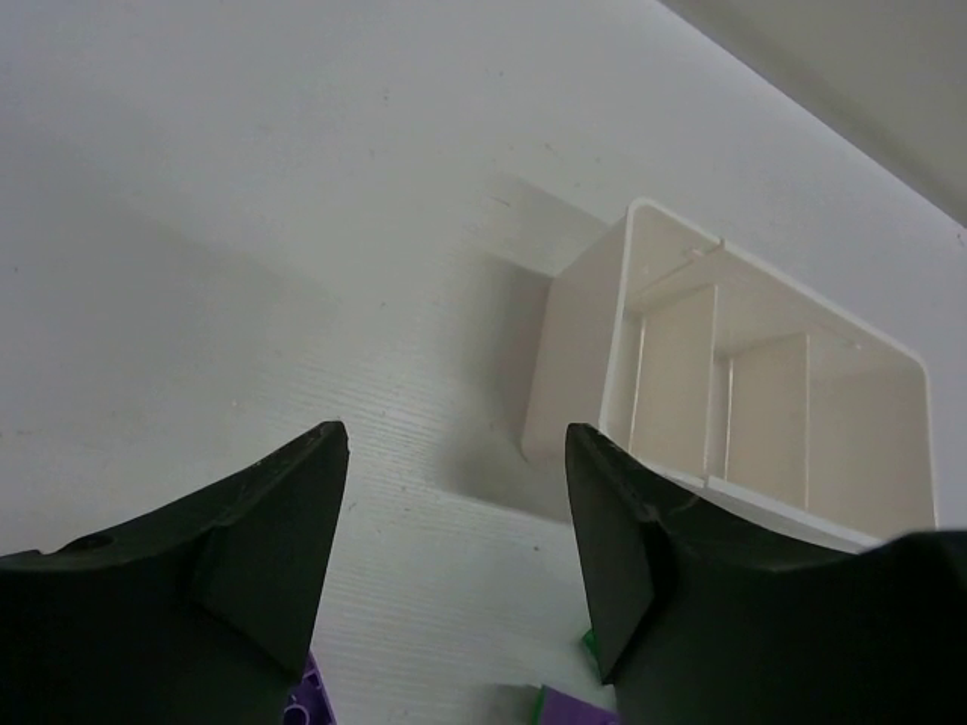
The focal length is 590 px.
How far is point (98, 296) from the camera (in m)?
0.262
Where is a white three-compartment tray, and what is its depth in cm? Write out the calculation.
Pixel: (760, 396)
Edges: (546, 317), (928, 429)
Size in the image = √((928 − 546)² + (429 − 317)²) = 398 px
True size ≈ 26.6 cm
Distance from the camera = focal length × true size ÷ size in the image = 590 × 26.6 ÷ 398 = 39.4 cm
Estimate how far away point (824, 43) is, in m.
0.542
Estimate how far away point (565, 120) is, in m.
0.427
